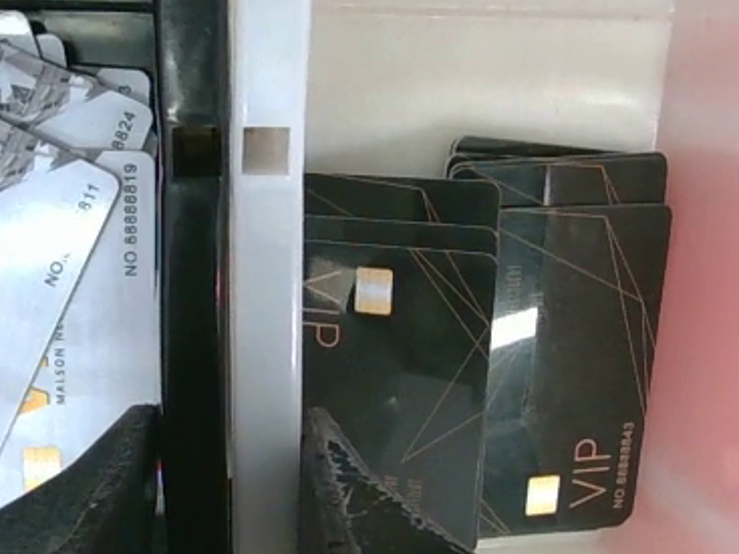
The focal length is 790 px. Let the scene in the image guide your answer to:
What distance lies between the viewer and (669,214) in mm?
197

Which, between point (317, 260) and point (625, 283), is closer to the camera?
point (317, 260)

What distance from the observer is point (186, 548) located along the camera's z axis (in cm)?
13.1

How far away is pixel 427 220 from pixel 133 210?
0.206ft

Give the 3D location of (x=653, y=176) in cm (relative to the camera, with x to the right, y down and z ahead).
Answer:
(6.7, -2.4, 19.5)

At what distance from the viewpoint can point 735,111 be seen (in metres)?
0.18

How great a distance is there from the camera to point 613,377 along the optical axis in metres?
0.20

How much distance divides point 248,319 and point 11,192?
0.227ft

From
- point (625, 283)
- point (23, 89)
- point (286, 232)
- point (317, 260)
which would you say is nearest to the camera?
point (286, 232)

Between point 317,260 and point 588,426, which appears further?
point 588,426

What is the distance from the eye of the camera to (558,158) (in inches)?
7.42

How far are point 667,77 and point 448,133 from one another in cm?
5.5

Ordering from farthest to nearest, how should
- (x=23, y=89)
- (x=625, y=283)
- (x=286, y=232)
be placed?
(x=625, y=283) → (x=23, y=89) → (x=286, y=232)

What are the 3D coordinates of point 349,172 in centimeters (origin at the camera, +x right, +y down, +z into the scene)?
(-0.5, -2.5, 18.8)

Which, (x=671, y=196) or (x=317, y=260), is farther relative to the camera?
(x=671, y=196)

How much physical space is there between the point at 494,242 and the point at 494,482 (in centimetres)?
6.3

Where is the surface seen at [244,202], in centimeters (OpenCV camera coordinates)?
(-1.8, -1.1, 11.1)

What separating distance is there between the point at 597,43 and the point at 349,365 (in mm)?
97

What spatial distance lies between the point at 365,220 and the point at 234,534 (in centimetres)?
7.4

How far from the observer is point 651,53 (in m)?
0.20

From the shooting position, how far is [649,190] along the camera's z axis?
0.20m

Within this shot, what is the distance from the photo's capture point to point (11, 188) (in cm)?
15.1

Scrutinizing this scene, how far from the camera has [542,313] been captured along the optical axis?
193 mm
